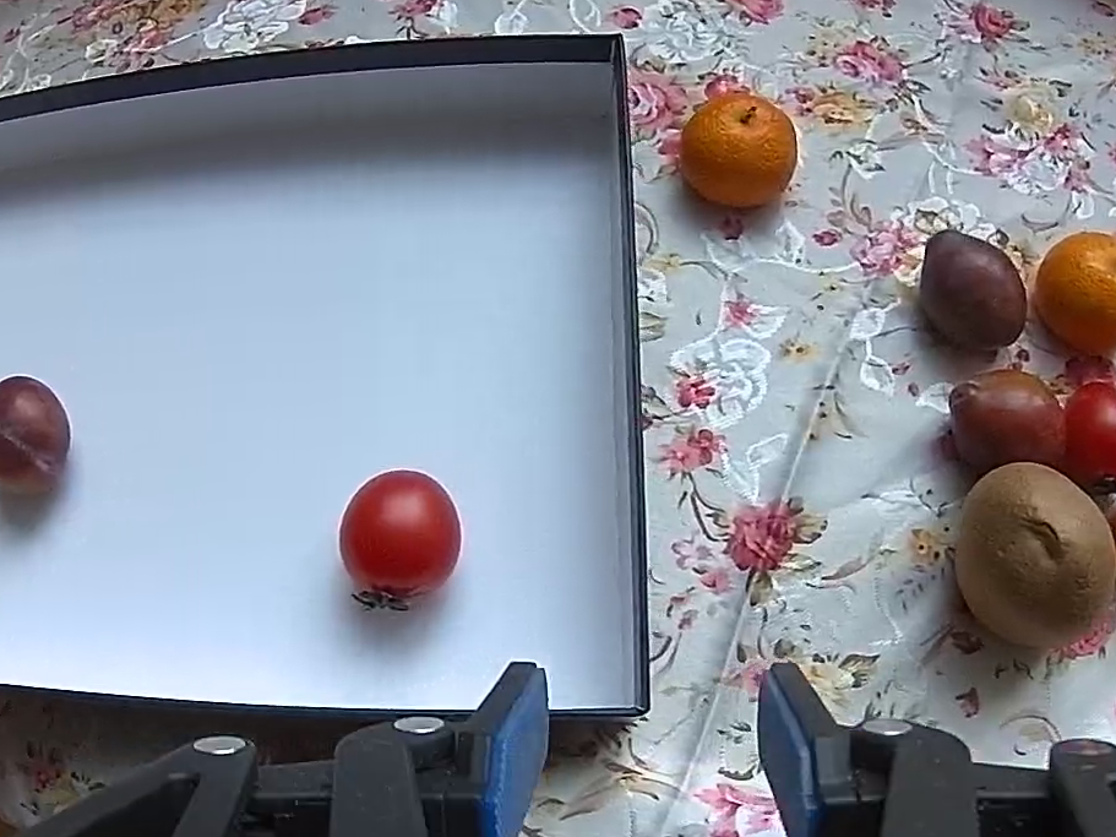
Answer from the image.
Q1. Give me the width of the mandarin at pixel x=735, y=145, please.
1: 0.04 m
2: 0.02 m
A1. 1: 0.04 m

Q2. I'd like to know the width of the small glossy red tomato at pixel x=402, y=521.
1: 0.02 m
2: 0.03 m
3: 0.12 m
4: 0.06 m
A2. 2: 0.03 m

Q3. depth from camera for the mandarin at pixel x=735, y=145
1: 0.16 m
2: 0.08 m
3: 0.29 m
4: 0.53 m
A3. 3: 0.29 m

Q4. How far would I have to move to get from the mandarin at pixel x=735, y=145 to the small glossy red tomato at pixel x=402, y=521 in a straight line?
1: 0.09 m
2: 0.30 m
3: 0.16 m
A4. 3: 0.16 m

